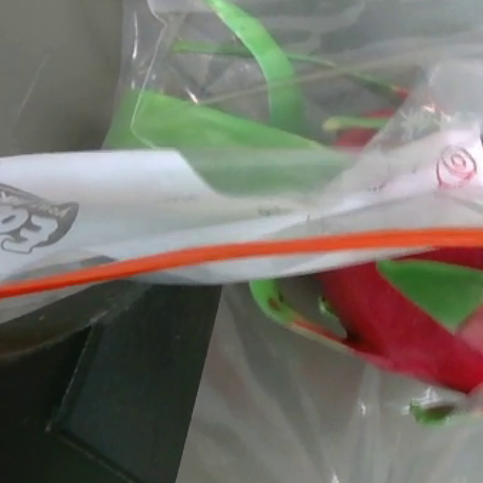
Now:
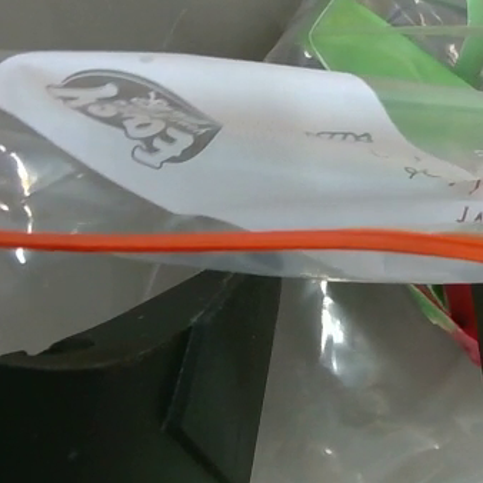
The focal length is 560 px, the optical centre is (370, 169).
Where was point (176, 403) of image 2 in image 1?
on the gripper
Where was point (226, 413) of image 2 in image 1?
on the gripper
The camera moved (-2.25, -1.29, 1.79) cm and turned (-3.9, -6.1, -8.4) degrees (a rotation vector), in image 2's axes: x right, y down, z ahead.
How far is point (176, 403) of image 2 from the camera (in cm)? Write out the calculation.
In image 1: it moves with the camera, so can't triangulate
Depth by eye ~ 7.3 cm
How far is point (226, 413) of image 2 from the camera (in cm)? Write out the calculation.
In image 1: it moves with the camera, so can't triangulate
Depth by eye ~ 9.6 cm
